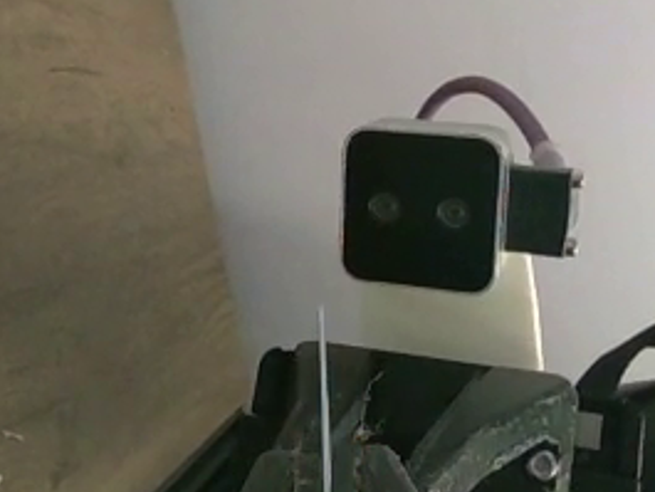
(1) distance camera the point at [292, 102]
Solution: Around 79.9 centimeters.
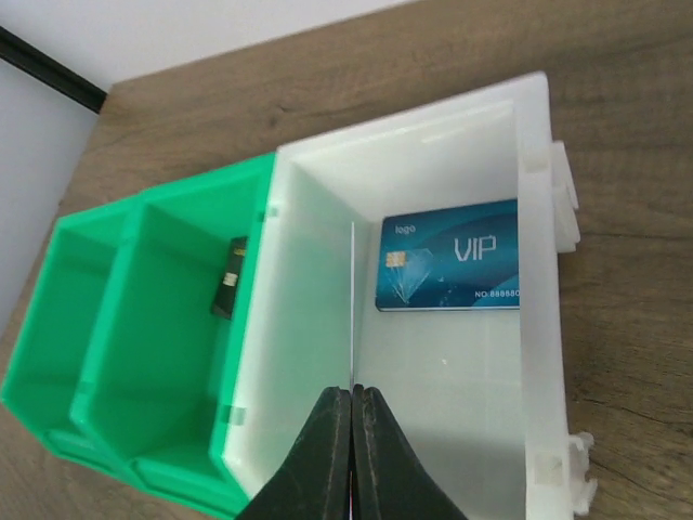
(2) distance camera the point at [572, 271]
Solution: Around 19.0 centimeters.
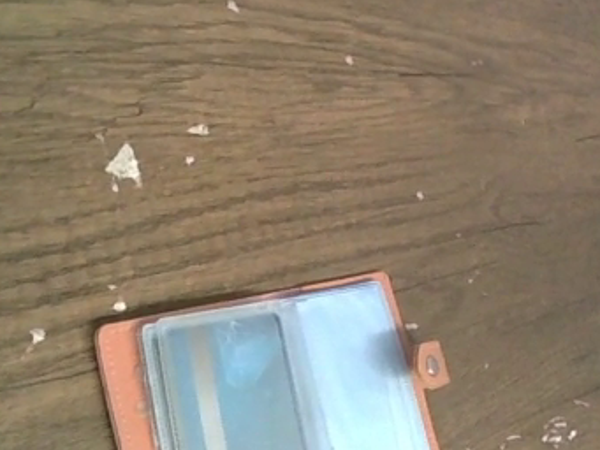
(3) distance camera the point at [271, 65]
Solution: Around 35.2 centimeters.
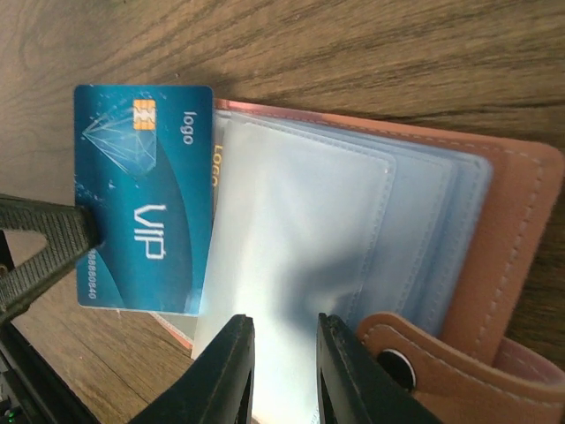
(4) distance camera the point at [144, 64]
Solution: Around 17.4 centimeters.
